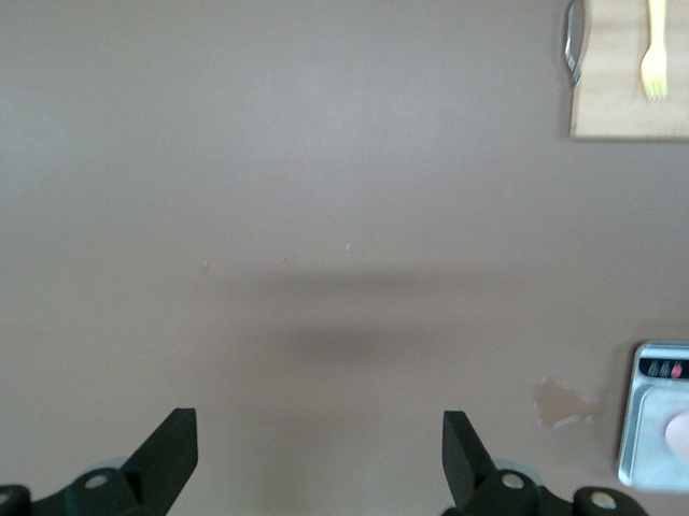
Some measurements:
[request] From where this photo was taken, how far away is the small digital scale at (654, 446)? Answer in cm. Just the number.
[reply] 53.6
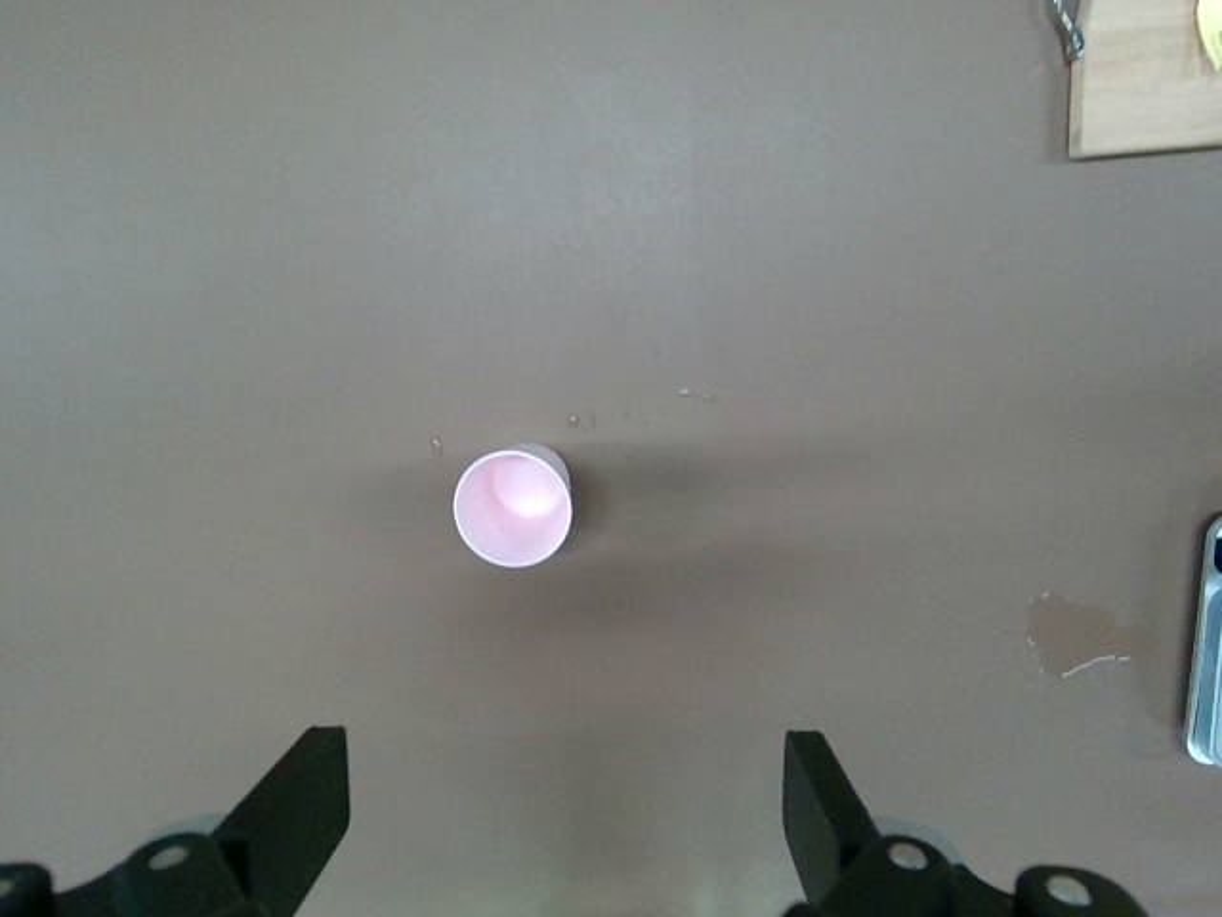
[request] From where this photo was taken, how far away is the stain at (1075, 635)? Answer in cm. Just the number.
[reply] 56.6
